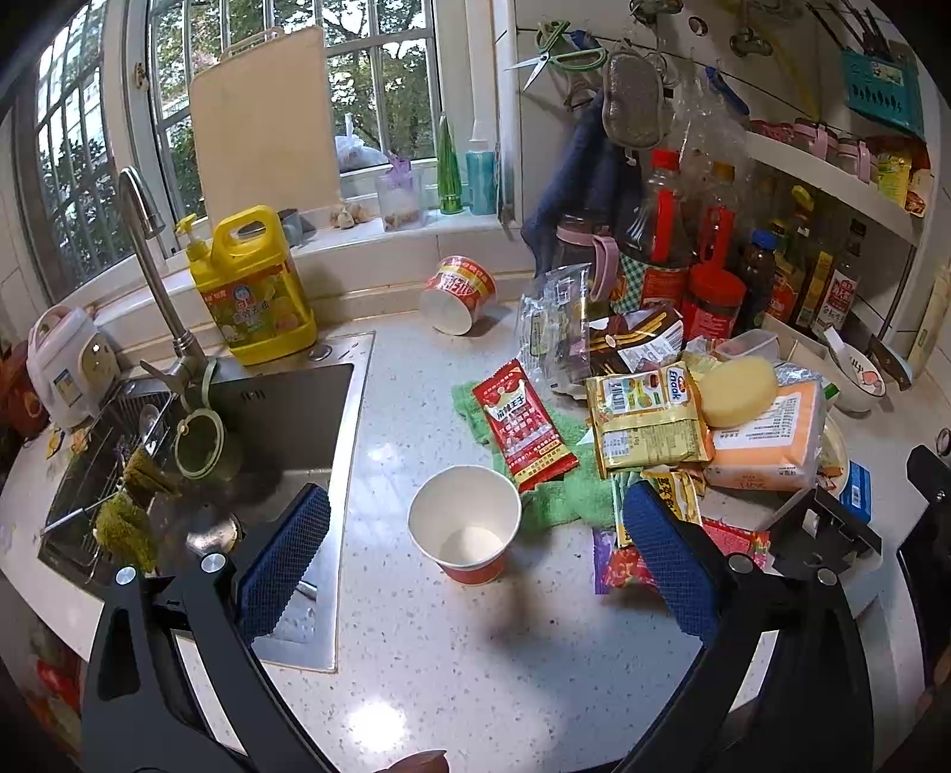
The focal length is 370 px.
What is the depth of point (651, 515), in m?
0.093
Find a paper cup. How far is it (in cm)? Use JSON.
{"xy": [464, 524], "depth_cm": 28.6}
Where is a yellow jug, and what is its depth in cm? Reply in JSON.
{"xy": [256, 292], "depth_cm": 40.2}
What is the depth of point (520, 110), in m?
0.369
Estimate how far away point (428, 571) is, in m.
0.261
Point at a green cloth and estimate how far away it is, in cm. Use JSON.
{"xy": [558, 476], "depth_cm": 29.5}
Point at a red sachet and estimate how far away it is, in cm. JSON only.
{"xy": [522, 429], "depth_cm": 33.2}
